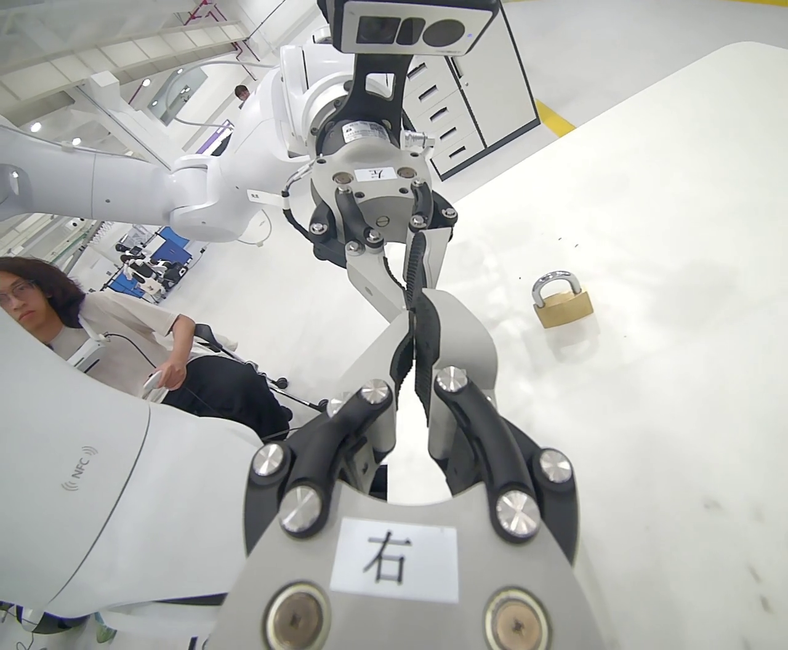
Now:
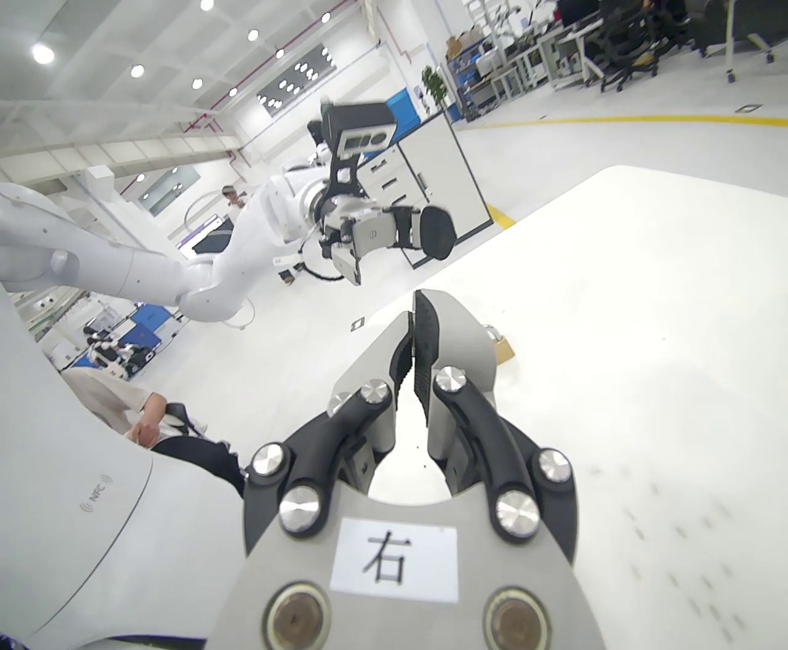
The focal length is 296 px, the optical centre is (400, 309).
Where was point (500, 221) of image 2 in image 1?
[549, 123]
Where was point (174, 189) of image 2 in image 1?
[182, 93]
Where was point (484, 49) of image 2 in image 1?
out of view
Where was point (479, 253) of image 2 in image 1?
[540, 160]
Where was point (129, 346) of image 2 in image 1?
[162, 262]
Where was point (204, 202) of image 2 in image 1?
[215, 106]
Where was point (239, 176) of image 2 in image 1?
[247, 74]
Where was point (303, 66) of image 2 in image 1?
out of view
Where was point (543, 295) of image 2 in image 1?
[638, 224]
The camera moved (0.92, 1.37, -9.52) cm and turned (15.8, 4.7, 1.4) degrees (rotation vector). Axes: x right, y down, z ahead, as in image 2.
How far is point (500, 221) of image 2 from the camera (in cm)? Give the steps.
In image 1: (549, 123)
Lens distortion: small
With the camera's turn undone = (549, 123) rotated by (-15.8, -4.7, -1.4) degrees = (502, 224)
Disparity in y = 224 − 221 = 3 px, too small to triangulate
Depth by eye ≈ 238.6 cm
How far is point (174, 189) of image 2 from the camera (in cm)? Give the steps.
In image 1: (182, 93)
Lens distortion: too large to triangulate
Depth by eye ≈ 559.6 cm
